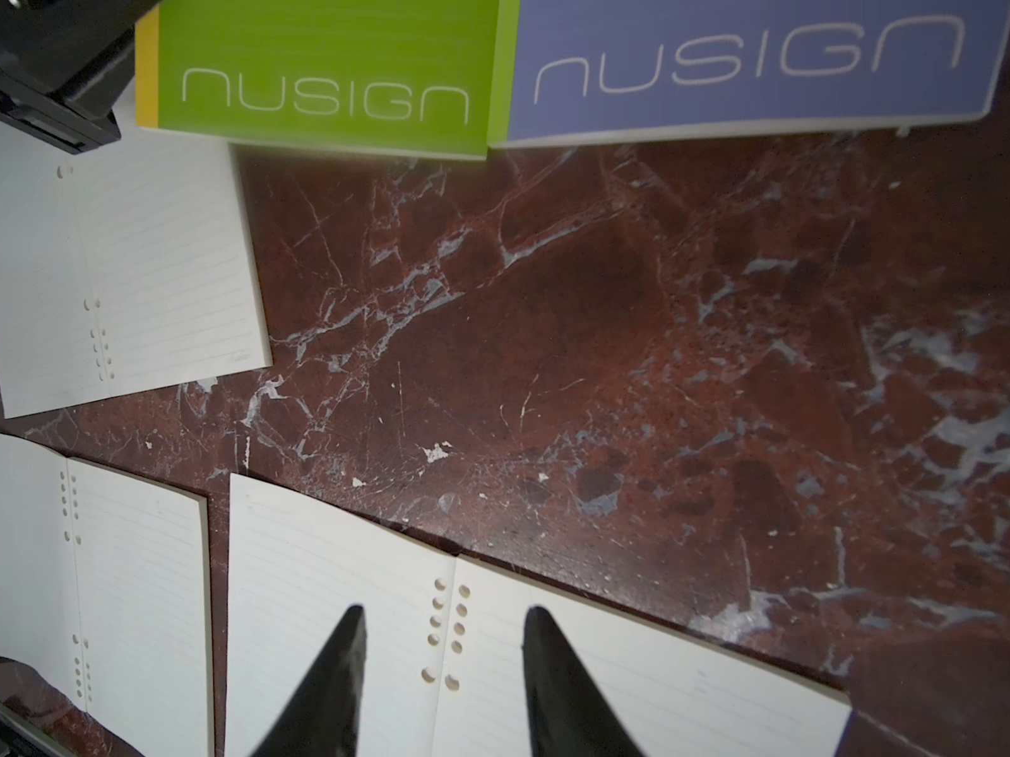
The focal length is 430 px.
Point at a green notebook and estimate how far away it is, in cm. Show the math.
Location: (315, 74)
Edge pixels: (137, 73), (494, 79)
Size in the image = sqrt((494 - 137)**2 + (79 - 73)**2) = 357 px
Physical size ~ 14.7 cm
Depth = focal length * physical size / size in the image = 430 * 14.7 / 357 = 17.7 cm
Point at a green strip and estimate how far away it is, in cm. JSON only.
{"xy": [501, 119], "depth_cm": 17.0}
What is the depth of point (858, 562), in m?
0.15
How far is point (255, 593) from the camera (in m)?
0.26
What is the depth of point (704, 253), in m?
0.15
